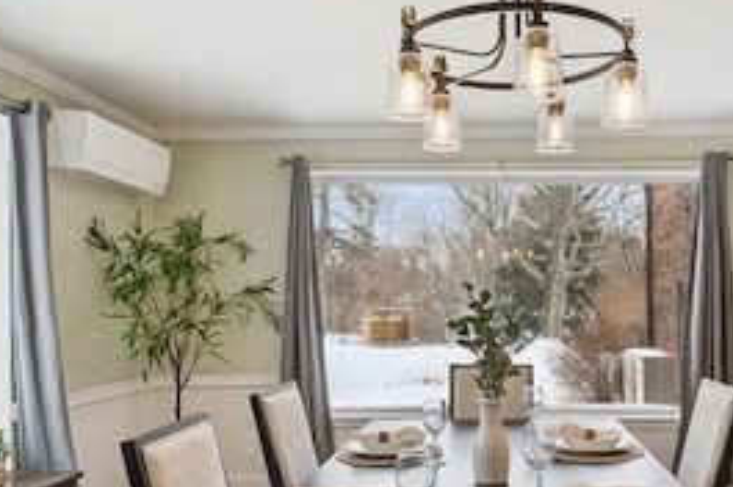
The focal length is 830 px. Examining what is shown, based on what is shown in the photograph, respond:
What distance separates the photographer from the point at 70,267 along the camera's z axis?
15.1 ft

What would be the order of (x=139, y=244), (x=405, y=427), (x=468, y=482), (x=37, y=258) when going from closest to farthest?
(x=468, y=482), (x=405, y=427), (x=37, y=258), (x=139, y=244)

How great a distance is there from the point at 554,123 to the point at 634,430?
9.85ft

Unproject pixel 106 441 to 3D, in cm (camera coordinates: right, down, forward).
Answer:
(-143, 113, 488)

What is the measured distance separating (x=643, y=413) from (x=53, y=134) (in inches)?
146

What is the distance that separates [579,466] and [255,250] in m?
3.39

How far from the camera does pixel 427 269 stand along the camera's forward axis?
5.51 metres

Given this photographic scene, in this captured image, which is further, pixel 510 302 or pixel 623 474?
pixel 510 302

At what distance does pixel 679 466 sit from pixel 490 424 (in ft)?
3.49

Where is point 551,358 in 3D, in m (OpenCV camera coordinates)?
(1.23, 0.76, 5.30)

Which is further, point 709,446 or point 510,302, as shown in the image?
point 510,302

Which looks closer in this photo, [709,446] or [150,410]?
[709,446]

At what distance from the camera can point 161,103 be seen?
5.00 metres

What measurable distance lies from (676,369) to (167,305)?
3252mm

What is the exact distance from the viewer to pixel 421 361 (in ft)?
18.0

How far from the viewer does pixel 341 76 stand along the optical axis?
4.27 meters

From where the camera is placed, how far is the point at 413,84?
2.33m

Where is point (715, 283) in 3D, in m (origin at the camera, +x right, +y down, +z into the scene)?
(2.16, 0.25, 4.88)

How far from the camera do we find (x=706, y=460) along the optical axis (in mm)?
2514

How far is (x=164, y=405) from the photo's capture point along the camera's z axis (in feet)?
18.2

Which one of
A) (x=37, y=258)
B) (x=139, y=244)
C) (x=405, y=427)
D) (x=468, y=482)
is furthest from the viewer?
(x=139, y=244)

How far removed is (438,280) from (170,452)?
3594 mm

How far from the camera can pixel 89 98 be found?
16.0ft
